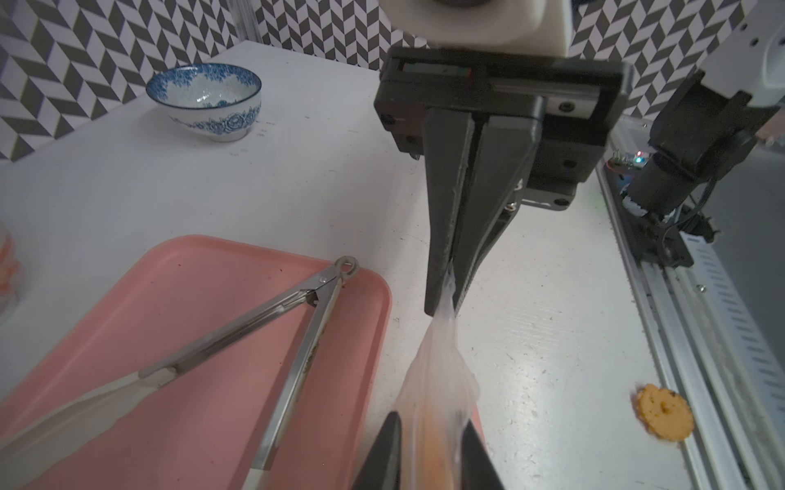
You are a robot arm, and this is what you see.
1. Quick one: is the pink tray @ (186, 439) leftward of the tool tip? True or false?
True
2. Would the gripper still be short of the pink tray after advancing 3 centimeters in the direction it points? True or false?
True
3. I want to point straight at the pink tray. In my camera view, up or down?
Down, as the camera sees it.
